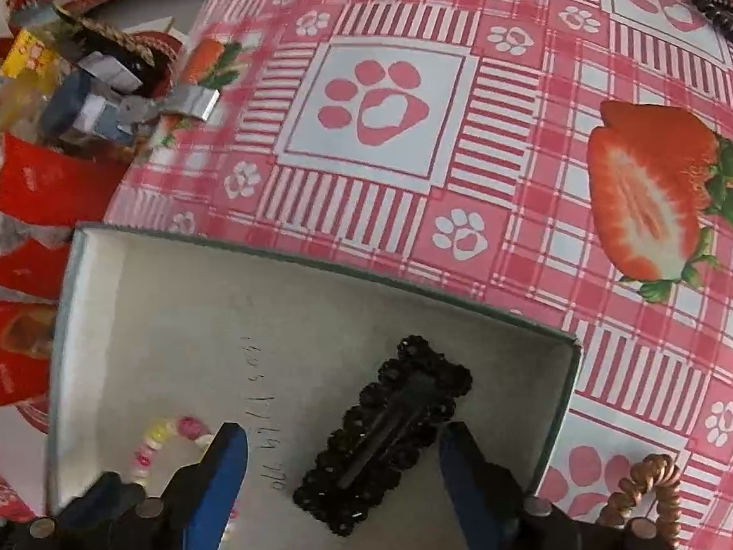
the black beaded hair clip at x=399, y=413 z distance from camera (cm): 12.7
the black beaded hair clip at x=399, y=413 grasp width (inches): 1.2
